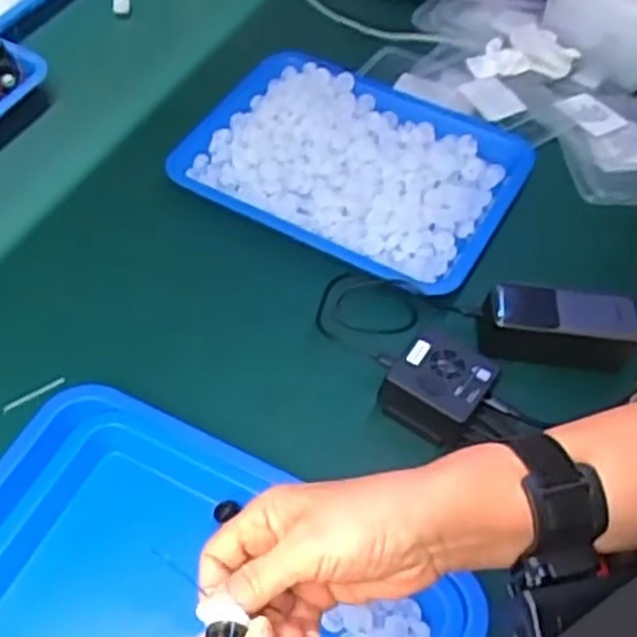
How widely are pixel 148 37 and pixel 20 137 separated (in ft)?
0.815

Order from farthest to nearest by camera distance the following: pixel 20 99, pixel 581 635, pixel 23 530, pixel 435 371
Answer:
pixel 20 99 > pixel 435 371 > pixel 23 530 > pixel 581 635

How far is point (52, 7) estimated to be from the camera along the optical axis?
913 millimetres

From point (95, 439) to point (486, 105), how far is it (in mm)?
600

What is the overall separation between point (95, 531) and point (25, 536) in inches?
2.19

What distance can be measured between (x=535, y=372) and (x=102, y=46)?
0.646 metres

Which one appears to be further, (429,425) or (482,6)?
(482,6)

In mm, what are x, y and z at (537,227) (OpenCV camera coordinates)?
(225, -92, 873)

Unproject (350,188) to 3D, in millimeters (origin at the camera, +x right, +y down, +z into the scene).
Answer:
(29, -131, 831)

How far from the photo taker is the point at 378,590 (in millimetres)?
379

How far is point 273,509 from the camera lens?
14.97 inches

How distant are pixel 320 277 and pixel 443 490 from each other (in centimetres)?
46.5

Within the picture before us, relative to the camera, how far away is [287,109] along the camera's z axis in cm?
87.4

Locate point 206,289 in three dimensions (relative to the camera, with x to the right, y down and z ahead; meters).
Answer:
(-0.126, -0.031, 0.858)

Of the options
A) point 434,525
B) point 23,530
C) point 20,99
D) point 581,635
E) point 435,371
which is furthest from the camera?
point 20,99

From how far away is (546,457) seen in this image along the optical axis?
39.1cm

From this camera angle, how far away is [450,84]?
96.4cm

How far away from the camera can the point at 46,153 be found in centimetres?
88.8

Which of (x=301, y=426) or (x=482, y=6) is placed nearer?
(x=301, y=426)

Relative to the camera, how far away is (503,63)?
0.982 meters

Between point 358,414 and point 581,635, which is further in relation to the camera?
point 358,414

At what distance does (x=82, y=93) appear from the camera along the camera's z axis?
0.945 metres

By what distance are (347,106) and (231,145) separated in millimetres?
140
